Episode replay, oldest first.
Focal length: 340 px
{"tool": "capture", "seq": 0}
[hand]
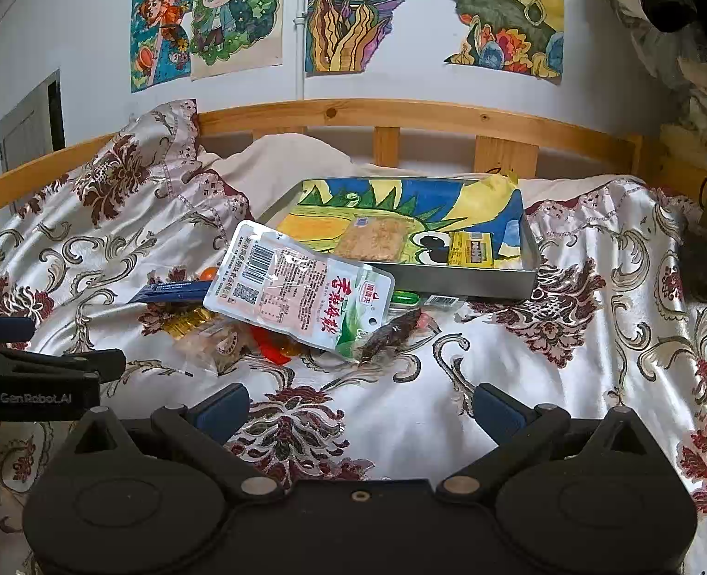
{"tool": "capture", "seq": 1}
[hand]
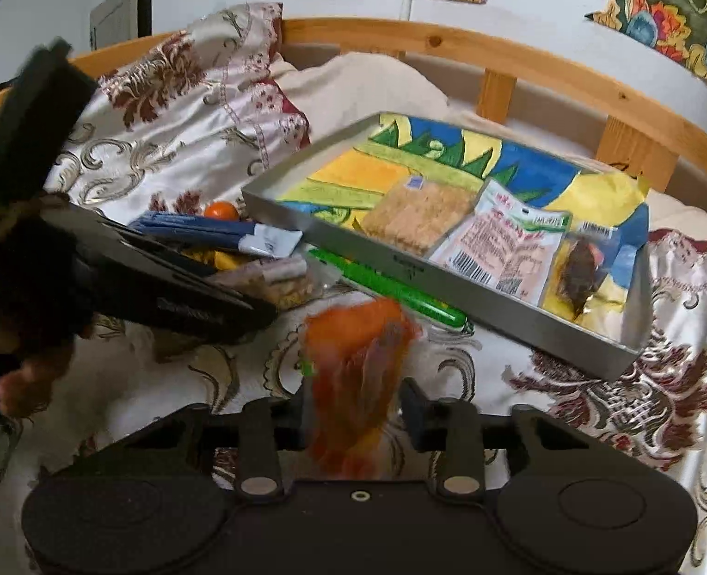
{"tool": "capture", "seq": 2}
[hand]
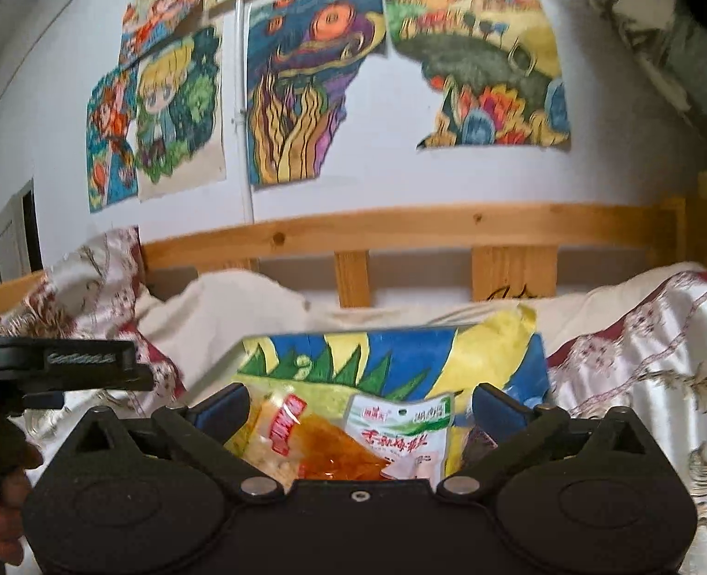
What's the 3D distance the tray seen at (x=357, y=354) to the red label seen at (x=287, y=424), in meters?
0.191 m

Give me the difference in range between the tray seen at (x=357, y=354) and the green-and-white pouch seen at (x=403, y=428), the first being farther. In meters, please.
0.114 m

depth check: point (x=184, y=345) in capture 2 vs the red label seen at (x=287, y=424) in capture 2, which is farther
point (x=184, y=345) in capture 2

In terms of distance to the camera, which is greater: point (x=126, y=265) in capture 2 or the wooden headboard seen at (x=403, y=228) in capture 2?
point (x=126, y=265) in capture 2

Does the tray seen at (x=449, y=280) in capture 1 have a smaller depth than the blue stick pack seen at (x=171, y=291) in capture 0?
yes

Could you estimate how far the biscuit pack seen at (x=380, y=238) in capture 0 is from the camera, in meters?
0.412 m

